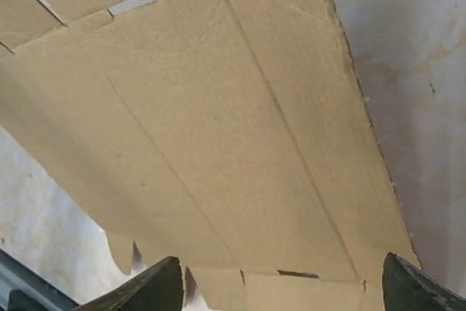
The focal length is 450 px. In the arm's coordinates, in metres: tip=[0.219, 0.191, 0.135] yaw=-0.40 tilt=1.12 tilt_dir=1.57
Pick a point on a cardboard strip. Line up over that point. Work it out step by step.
Cardboard strip: pixel (280, 0)
Spot straight below the gripper: (428, 261)
Gap right in the picture ≈ 0.005 m (measured parallel to the ground, though from here the point appears left of the landing spot)
Gap up in the picture ≈ 0.087 m
Picture right, in the arm's axes = (cos(yaw), sin(yaw)) = (cos(-0.40), sin(-0.40)) = (0.921, -0.389)
Picture up, in the arm's axes = (-sin(yaw), cos(yaw)) = (0.389, 0.921)
Move = gap right · picture right + gap up · picture up = 0.005 · (0.921, -0.389) + 0.087 · (0.389, 0.921) = (0.038, 0.078) m
Goal = tip + move = (0.219, 0.191) + (0.038, 0.078) = (0.257, 0.269) m
Distance to move = √(0.038² + 0.078²) = 0.087 m
Lined up already (within 0.02 m)? 0.087 ≥ 0.02, so no
